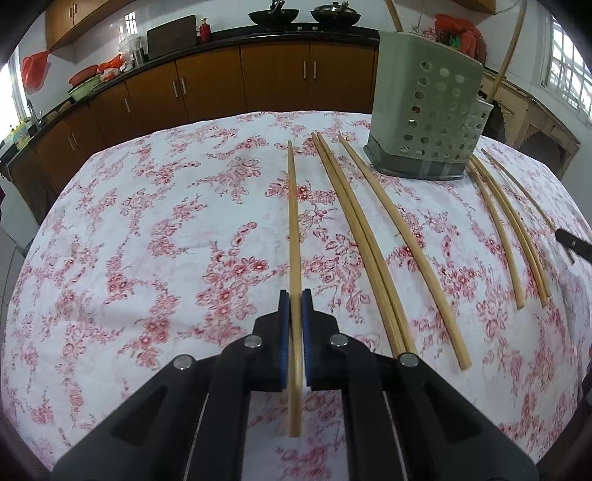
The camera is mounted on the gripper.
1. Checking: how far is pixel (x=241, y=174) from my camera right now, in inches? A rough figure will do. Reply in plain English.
I'd say 8 inches.
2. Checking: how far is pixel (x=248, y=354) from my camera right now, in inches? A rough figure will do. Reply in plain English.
I'd say 3 inches.
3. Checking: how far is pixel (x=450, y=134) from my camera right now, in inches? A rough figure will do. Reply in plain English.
I'd say 7 inches.
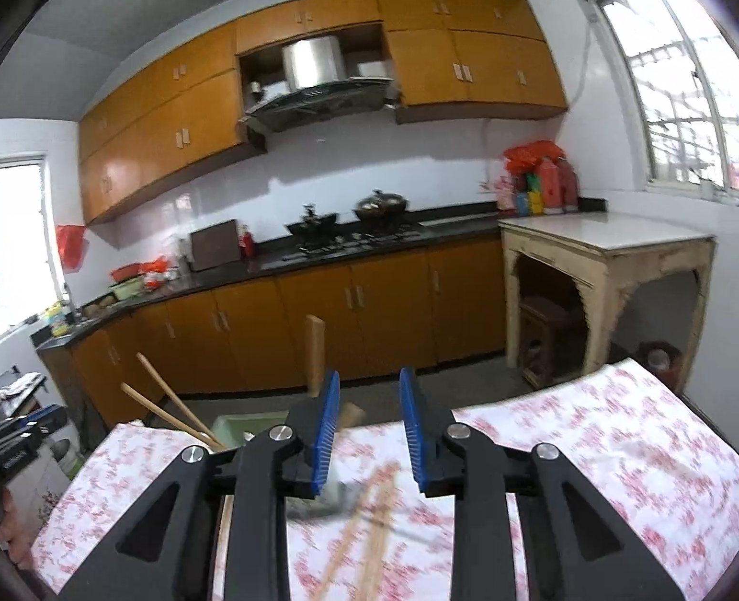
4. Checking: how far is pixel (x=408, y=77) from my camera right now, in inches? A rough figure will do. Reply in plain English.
I'd say 51 inches.
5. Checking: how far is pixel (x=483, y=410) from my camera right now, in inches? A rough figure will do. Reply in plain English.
I'd say 18 inches.
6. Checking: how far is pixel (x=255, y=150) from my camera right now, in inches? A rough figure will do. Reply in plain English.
I'd say 65 inches.
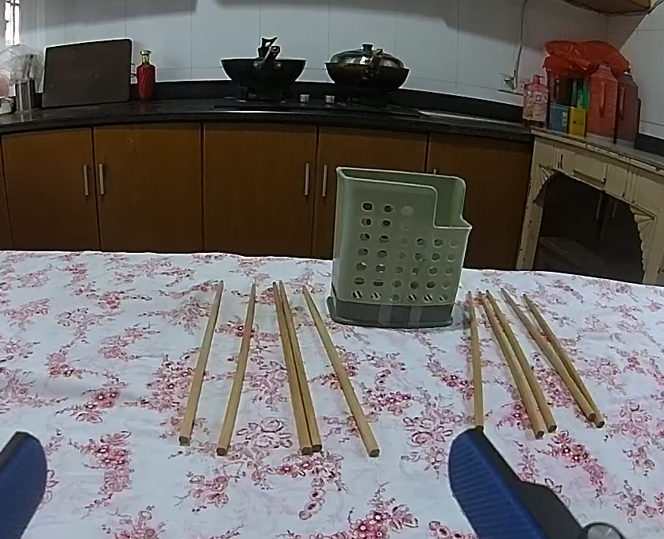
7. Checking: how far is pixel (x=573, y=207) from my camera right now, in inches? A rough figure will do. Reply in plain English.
I'd say 69 inches.
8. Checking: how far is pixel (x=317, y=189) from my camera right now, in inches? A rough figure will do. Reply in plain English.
I'd say 65 inches.
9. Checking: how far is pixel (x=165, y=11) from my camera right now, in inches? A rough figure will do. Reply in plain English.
I'd say 74 inches.
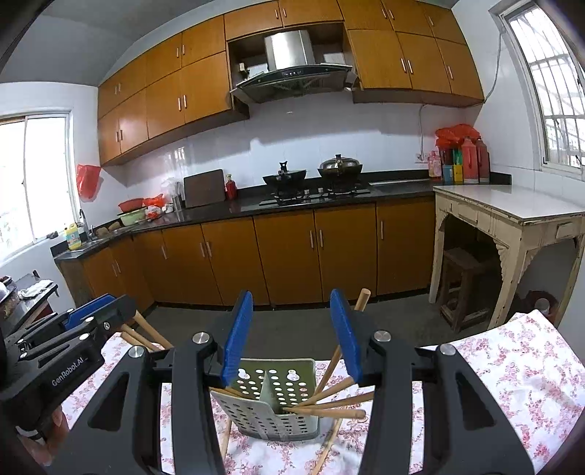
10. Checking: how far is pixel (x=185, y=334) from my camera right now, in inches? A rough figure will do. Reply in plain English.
I'd say 56 inches.
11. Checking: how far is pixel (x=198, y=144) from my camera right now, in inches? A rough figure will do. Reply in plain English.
I'd say 74 inches.
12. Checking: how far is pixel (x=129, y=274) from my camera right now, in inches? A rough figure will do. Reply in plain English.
I'd say 60 inches.
